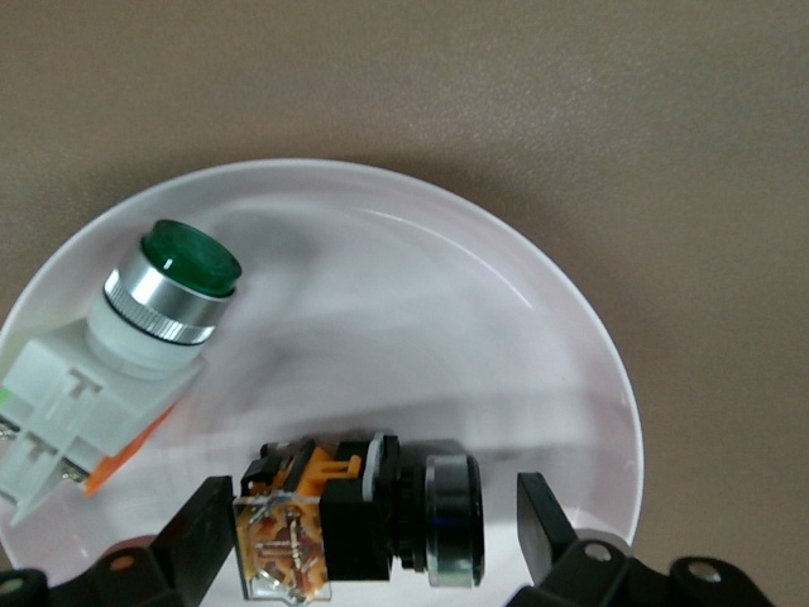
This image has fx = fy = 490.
shift to point the jaws at the green button at pixel [133, 348]: 5.4 cm to the left; 5.5 cm up
fingertips → the orange switch at pixel [360, 514]: 3.8 cm
the green button at pixel [133, 348] depth value: 11.4 cm
